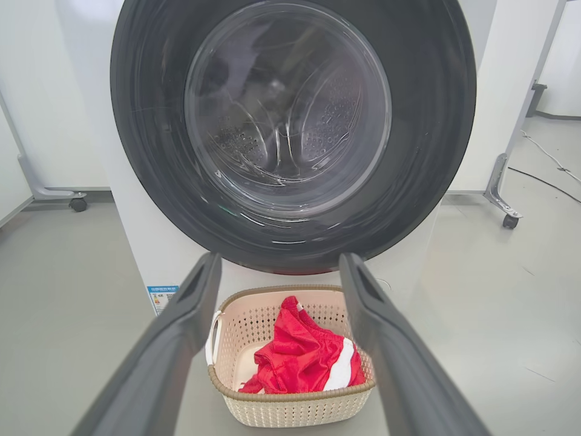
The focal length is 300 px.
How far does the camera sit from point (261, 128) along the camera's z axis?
1.623 feet

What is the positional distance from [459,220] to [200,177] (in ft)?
3.264

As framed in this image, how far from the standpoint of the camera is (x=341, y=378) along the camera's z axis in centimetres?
47.6

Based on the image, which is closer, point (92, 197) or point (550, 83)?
point (92, 197)

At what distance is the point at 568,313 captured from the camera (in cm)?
72.3

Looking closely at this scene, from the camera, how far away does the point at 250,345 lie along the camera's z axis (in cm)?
60.9

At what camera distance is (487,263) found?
0.892 metres

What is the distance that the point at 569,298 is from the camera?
766mm

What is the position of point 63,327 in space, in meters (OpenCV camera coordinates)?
(-0.521, 0.253, 0.676)

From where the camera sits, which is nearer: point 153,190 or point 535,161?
point 153,190

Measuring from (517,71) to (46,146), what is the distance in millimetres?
1590

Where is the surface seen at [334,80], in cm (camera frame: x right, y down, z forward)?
(6.7, -20.4, 44.3)

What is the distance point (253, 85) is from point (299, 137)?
111 mm

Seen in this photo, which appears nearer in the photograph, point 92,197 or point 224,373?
point 224,373

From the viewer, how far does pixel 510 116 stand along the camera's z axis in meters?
1.012

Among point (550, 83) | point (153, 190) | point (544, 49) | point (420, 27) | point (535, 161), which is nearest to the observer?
point (420, 27)

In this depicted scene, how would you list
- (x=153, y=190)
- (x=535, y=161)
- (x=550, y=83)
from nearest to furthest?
(x=153, y=190)
(x=535, y=161)
(x=550, y=83)

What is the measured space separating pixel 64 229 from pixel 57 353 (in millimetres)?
559

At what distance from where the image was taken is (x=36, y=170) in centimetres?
105.3

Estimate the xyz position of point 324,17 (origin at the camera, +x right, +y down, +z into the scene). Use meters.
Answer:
(0.046, -0.266, 0.390)

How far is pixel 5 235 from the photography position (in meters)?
0.990

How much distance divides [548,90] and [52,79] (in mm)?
3970

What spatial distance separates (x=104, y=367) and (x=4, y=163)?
0.810m
